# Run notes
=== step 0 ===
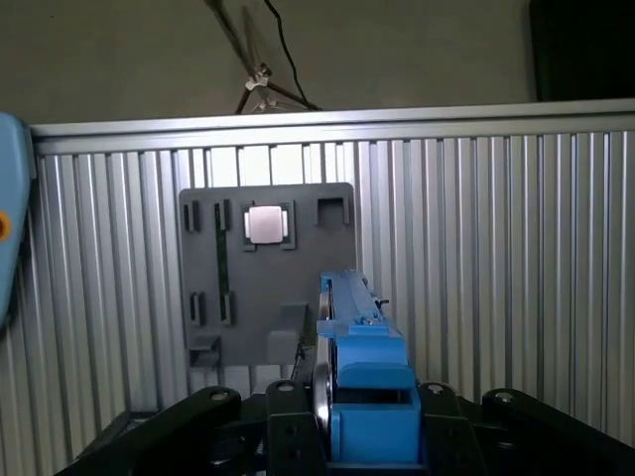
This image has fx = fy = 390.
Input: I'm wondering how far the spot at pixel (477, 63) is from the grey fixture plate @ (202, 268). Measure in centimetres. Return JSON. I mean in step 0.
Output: {"answer_cm": 115.1}
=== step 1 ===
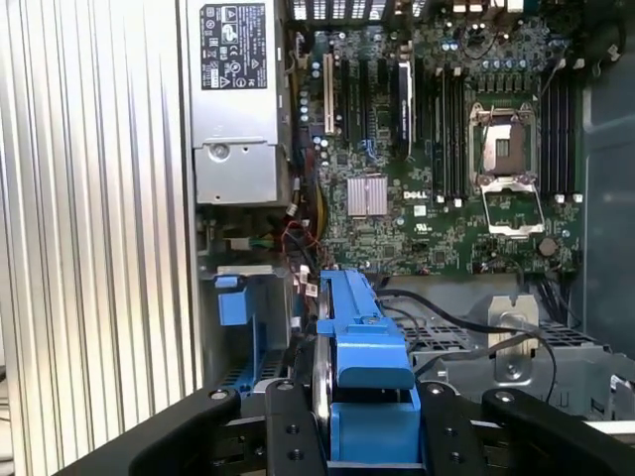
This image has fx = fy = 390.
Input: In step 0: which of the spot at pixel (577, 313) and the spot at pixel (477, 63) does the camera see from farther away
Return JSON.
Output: {"answer": "spot at pixel (477, 63)"}
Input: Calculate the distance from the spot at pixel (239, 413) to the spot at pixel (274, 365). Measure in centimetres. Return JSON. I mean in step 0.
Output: {"answer_cm": 39.6}
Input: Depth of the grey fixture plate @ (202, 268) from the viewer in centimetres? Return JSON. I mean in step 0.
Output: {"answer_cm": 46.4}
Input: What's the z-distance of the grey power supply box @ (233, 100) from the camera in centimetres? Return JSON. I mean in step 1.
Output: {"answer_cm": 29.6}
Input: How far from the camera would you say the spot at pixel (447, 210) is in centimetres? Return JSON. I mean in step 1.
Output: {"answer_cm": 44.0}
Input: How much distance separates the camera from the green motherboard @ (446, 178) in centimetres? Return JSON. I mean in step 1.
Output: {"answer_cm": 44.2}
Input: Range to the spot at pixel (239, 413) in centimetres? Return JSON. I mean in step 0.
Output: {"answer_cm": 9.9}
